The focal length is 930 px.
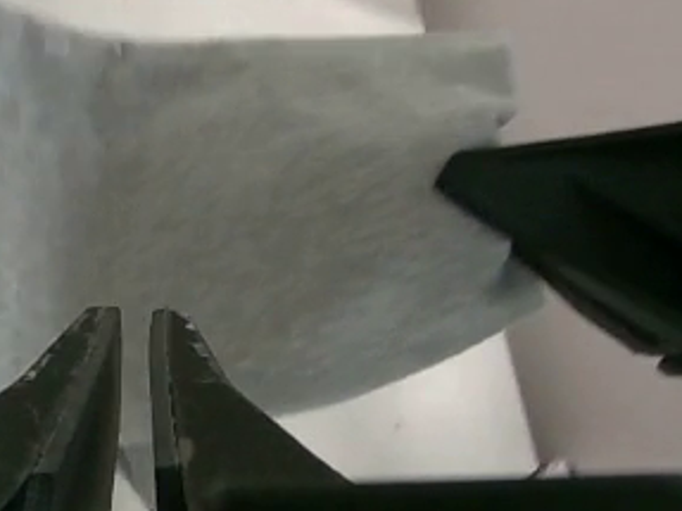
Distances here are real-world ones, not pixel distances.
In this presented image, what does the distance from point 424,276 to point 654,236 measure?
0.212ft

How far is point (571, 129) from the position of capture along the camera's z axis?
776 mm

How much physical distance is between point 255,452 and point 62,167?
27.7cm

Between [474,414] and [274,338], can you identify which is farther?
[474,414]

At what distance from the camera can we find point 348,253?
0.290 metres

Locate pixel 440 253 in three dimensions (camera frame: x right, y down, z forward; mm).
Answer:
(29, -1, 288)

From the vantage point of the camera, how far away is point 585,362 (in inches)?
30.89

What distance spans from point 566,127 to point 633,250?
1.685 feet

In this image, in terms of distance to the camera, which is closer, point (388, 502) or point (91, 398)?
point (388, 502)

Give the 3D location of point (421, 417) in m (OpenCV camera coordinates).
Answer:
(0.047, 0.098, 0.589)

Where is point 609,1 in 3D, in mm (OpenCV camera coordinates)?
(203, -197, 757)

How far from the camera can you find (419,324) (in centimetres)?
29.5

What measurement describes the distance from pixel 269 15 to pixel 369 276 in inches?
11.05

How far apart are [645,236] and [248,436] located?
0.705ft

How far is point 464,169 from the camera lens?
0.923 feet

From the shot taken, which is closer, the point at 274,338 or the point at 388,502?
the point at 388,502

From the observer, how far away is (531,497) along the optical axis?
0.036 m

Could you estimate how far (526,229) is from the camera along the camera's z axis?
0.281m

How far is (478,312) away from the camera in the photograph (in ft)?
0.974

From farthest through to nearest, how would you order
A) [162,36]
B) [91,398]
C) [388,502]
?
[162,36]
[91,398]
[388,502]

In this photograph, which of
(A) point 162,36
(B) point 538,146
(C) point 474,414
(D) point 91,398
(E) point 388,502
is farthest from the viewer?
(C) point 474,414

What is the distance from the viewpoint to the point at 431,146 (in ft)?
0.945

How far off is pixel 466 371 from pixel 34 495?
1.995 ft
